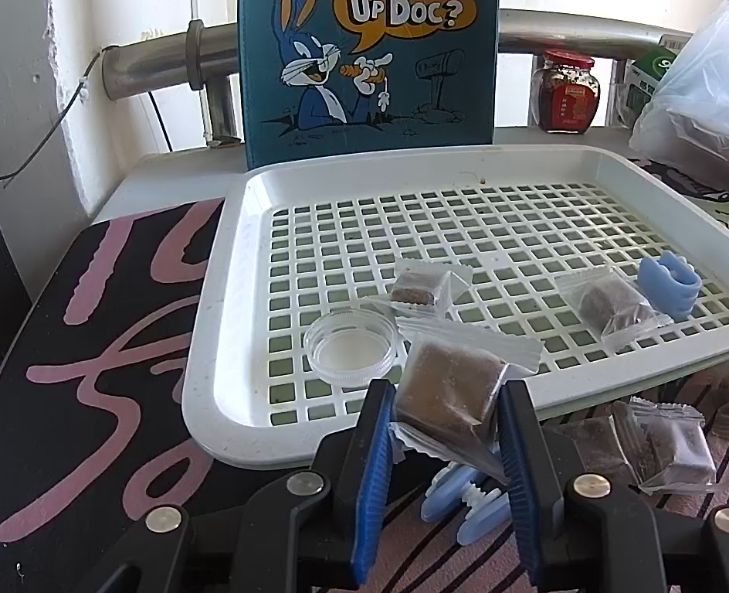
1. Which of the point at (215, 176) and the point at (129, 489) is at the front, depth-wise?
The point at (129, 489).
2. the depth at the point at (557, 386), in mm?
~155 millimetres.
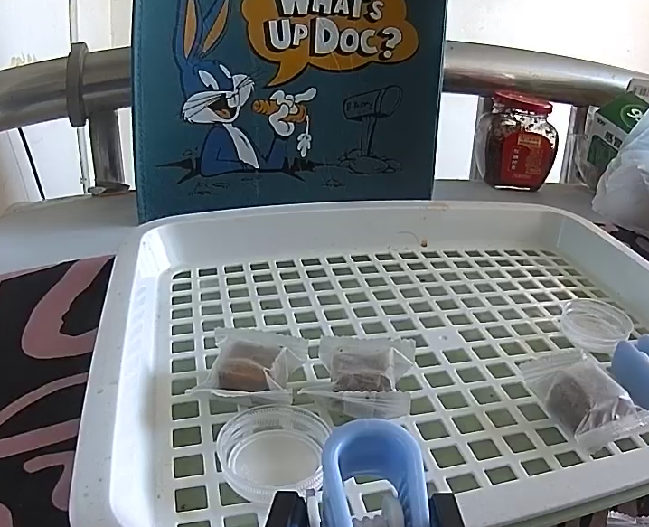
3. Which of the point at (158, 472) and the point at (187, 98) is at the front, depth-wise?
The point at (158, 472).
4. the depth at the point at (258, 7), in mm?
~414 millimetres.
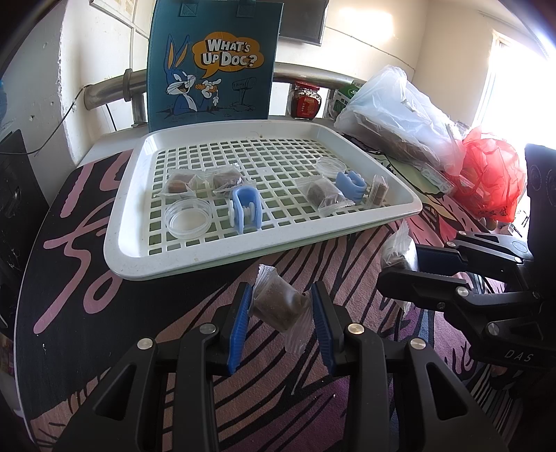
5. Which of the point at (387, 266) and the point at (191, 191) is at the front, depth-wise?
The point at (387, 266).
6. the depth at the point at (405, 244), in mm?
~101 millimetres.
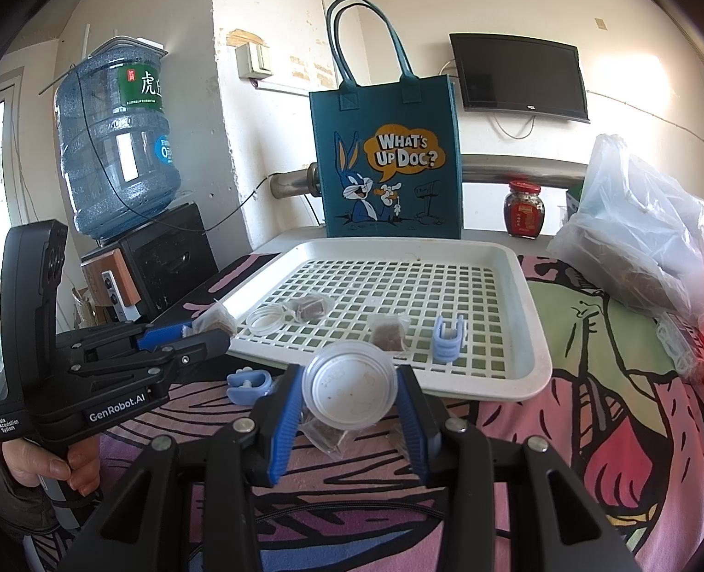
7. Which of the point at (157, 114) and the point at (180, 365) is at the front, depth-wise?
The point at (180, 365).
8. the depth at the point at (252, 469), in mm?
~61 millimetres.
